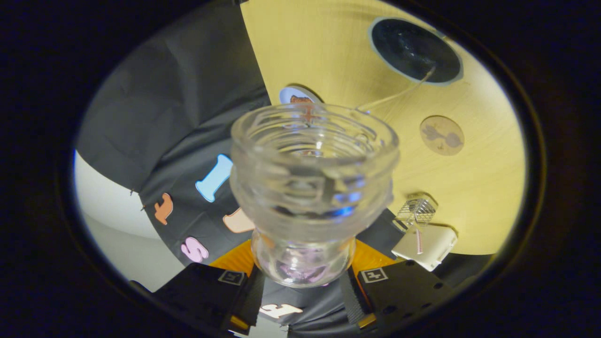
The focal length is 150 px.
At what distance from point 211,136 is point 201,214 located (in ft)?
1.771

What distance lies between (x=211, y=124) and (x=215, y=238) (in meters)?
0.797

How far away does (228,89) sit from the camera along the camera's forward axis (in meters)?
0.718

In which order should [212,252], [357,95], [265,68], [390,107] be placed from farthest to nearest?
1. [212,252]
2. [265,68]
3. [357,95]
4. [390,107]

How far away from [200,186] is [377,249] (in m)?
1.060

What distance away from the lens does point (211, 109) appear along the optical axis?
30.23 inches

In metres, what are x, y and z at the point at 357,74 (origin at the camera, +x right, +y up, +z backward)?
(0.089, 0.196, -0.196)

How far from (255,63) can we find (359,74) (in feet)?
2.756

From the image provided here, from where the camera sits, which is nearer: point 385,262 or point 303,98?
point 385,262

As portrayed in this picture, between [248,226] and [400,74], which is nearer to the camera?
[400,74]

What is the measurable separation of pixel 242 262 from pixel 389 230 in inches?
31.15

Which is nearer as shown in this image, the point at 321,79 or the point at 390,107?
the point at 390,107

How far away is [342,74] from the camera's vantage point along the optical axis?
21.6cm

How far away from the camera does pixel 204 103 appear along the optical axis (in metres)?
0.692

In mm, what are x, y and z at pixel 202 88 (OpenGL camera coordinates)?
(-580, 560, -584)

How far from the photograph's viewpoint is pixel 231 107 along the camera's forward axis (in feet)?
2.650

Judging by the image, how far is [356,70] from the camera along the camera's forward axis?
7.39 inches

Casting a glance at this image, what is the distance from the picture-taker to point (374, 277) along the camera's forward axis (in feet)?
0.201

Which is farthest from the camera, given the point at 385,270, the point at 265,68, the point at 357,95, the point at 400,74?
the point at 265,68

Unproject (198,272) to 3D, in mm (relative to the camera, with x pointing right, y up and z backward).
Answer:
(-65, -68, -57)

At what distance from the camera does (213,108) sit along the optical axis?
77.4 cm

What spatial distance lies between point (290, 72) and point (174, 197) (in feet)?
3.499

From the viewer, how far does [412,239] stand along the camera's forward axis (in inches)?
14.04
